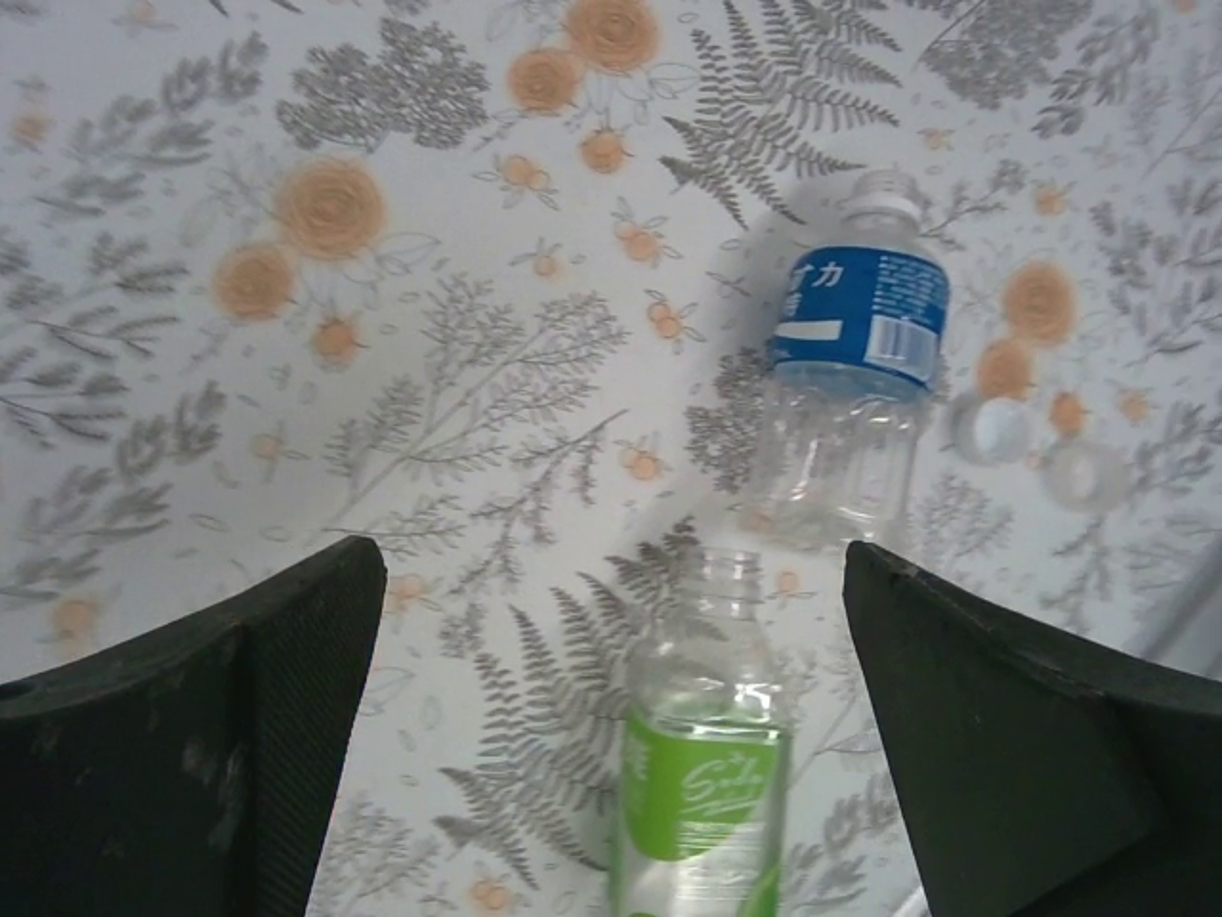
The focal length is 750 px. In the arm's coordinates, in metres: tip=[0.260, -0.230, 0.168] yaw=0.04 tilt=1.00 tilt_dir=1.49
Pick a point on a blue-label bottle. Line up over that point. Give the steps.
Blue-label bottle: at (854, 325)
Where the gripper would land: (543, 553)
Gap right in the image ≈ 0.108 m
Gap up in the image ≈ 0.084 m
Image right, in the arm's axes = (cos(yaw), sin(yaw)) = (cos(0.04), sin(0.04)) = (0.999, 0.040)
Image up, in the arm's axes = (-sin(yaw), cos(yaw)) = (-0.040, 0.999)
Move = gap right · image right + gap up · image up = 0.108 · (0.999, 0.040) + 0.084 · (-0.040, 0.999) = (0.105, 0.088) m
Goal = tip + move = (0.260, -0.230) + (0.105, 0.088) = (0.365, -0.142) m
Distance to move = √(0.105² + 0.088²) = 0.137 m
Already lined up (within 0.02 m)? 0.137 ≥ 0.02, so no
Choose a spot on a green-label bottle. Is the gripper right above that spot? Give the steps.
Green-label bottle: at (707, 793)
Where the gripper would land: (543, 553)
Gap right in the image ≈ 0.052 m
Gap up in the image ≈ -0.080 m
Image right, in the arm's axes = (cos(yaw), sin(yaw)) = (cos(0.04), sin(0.04)) = (0.999, 0.040)
Image up, in the arm's axes = (-sin(yaw), cos(yaw)) = (-0.040, 0.999)
Move = gap right · image right + gap up · image up = 0.052 · (0.999, 0.040) + (-0.080) · (-0.040, 0.999) = (0.055, -0.078) m
Goal = tip + move = (0.260, -0.230) + (0.055, -0.078) = (0.315, -0.308) m
Distance to move = √(0.055² + (-0.078)²) = 0.095 m
Lined up (within 0.02 m)? 0.095 ≥ 0.02, so no
